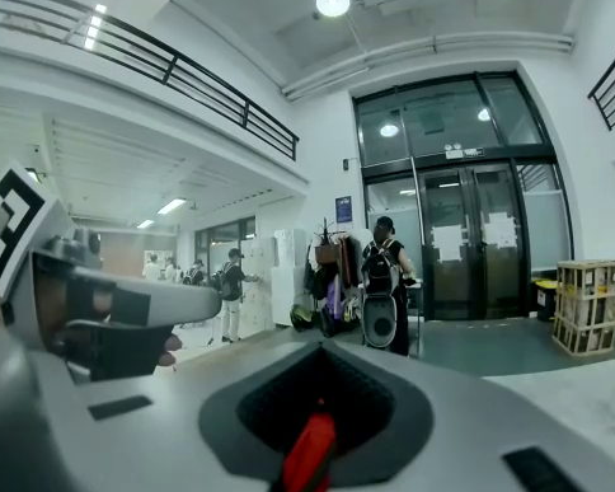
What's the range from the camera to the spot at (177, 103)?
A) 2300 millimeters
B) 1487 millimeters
B)
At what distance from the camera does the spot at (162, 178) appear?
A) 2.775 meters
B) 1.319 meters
A)
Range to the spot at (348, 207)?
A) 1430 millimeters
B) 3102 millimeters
B)
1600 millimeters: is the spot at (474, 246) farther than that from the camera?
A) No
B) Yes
B)
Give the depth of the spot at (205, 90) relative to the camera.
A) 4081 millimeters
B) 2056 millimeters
B)
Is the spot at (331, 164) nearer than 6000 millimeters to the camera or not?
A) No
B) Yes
B)
